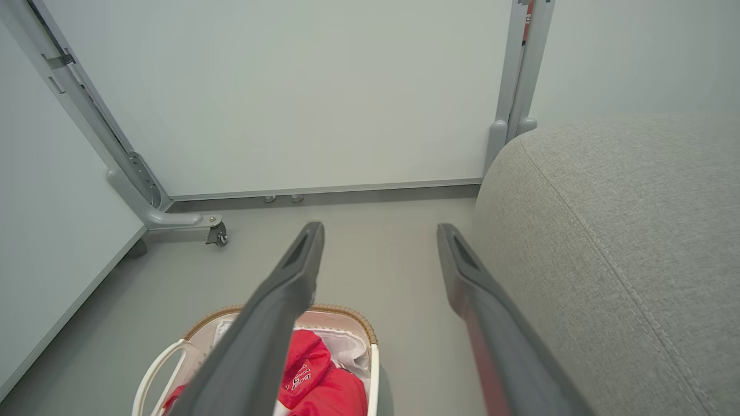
(1) Is point (140, 138) nearer the camera than point (664, 104) is?
Solution: no
(2) checking depth order, point (662, 298) or point (404, 253) nearer the camera?
Solution: point (662, 298)
(3) When you look at this photo, can you tell me which of the two, point (367, 335) or point (367, 307), is positioned farther away from the camera that took it?
Solution: point (367, 307)
(4) Guess how far point (196, 275) is from the lens.
Solution: 0.753 m
(5) Any idea how far point (662, 298) is from point (367, 307)?
Solution: 0.494 m
